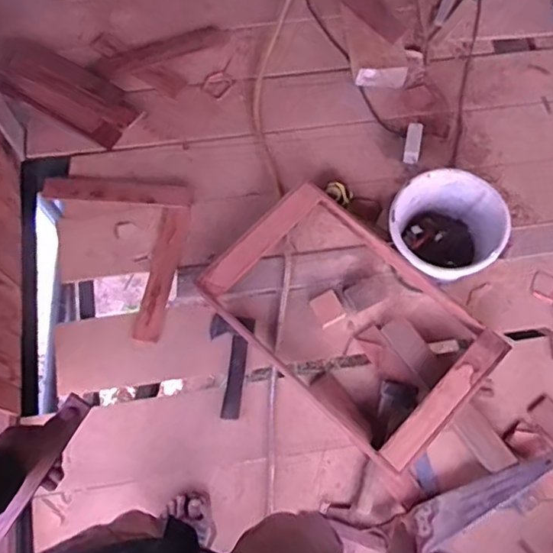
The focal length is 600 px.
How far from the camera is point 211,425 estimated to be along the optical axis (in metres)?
1.549

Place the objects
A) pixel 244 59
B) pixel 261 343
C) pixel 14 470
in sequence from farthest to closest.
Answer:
pixel 244 59
pixel 261 343
pixel 14 470

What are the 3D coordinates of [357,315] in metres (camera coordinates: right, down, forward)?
(0.217, 0.106, 1.615)

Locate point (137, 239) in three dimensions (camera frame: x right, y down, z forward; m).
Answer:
(-0.393, -0.105, 1.702)

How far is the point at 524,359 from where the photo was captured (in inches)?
62.81

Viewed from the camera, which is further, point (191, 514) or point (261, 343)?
point (261, 343)

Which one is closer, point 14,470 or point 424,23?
point 14,470

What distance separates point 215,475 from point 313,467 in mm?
248

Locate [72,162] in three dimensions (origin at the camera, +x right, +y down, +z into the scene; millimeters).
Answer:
(-608, -341, 1788)

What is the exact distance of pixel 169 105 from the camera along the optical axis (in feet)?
6.109

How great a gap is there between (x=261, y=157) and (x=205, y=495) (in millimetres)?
957

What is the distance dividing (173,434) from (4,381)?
0.431m

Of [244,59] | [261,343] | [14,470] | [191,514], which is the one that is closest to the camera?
[14,470]

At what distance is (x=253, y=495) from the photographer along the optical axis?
148.4 centimetres

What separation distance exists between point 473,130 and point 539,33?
1.527 ft

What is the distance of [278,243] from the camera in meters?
1.648

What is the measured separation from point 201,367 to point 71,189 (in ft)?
2.179

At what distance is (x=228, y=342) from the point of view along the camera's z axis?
160.3cm

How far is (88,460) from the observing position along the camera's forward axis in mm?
1523

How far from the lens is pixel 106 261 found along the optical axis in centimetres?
170.1

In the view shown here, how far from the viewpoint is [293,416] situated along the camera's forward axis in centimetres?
154.5

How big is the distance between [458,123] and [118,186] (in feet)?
3.417

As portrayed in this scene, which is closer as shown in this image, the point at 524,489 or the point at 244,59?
the point at 524,489
